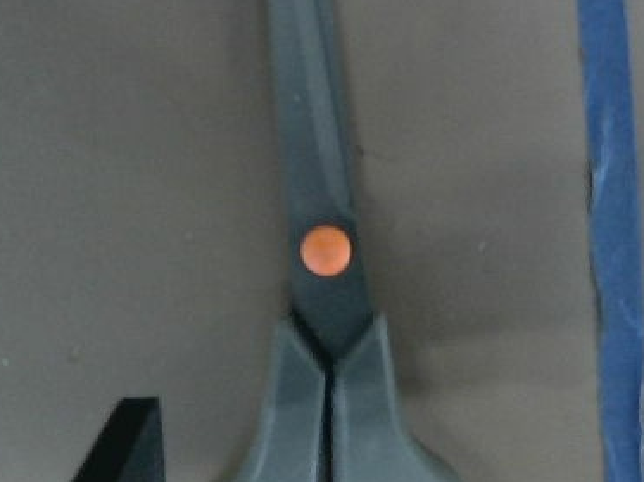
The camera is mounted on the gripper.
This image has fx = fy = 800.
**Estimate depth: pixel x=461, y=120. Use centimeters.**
15.9 cm

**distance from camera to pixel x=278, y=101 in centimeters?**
15.6 cm

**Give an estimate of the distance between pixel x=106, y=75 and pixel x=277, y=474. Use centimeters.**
8.7 cm

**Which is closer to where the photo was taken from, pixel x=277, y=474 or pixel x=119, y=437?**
pixel x=119, y=437

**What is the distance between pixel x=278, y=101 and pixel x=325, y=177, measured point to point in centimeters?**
1.8 cm

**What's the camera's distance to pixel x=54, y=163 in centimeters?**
15.9 cm

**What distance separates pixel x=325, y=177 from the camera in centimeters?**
16.0 cm

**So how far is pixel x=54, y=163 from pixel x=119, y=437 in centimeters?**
5.7 cm

